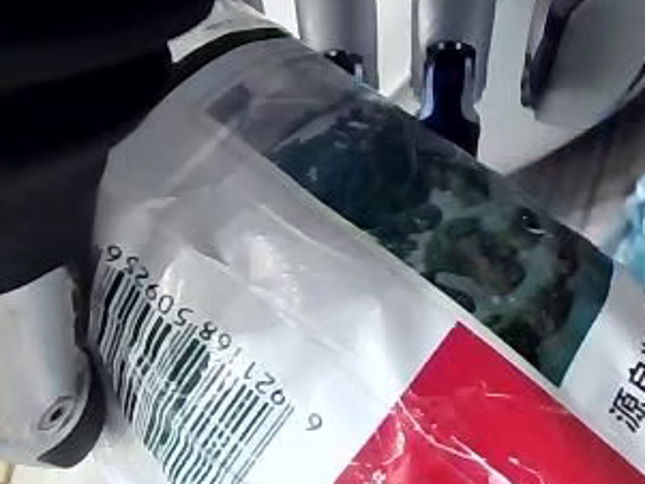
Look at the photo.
Query: distance camera the black barcode located at (183, 416)
A rough figure will do. Don't use digits.
Result: Seven centimetres
Query: I want to know how far the spot at (281, 65) is from the camera. A rough figure will do. Don't use digits.
Result: Eight centimetres
Query: I need to know: is the spot at (592, 335) over 10 centimetres from the camera?
Result: No
Query: What distance is the spot at (290, 165) from the camera at? A rough figure will do. Don't use digits.
Result: Eight centimetres
